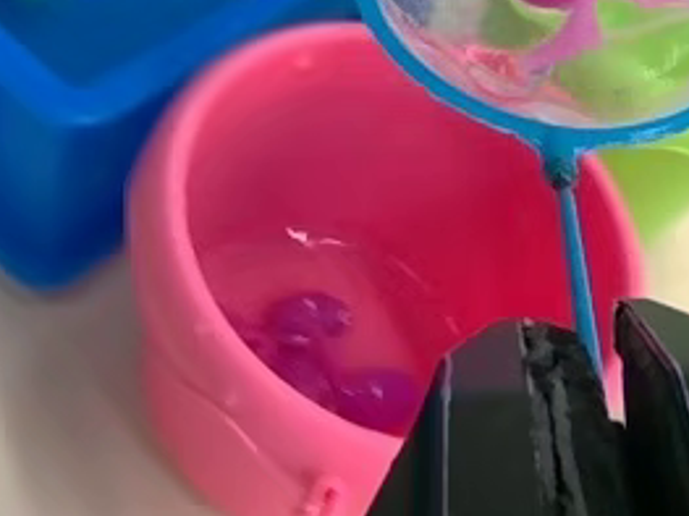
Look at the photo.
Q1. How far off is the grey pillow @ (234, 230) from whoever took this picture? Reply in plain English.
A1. I don't see a grey pillow.

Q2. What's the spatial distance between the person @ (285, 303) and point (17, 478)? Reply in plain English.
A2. I don't see any person in this image.

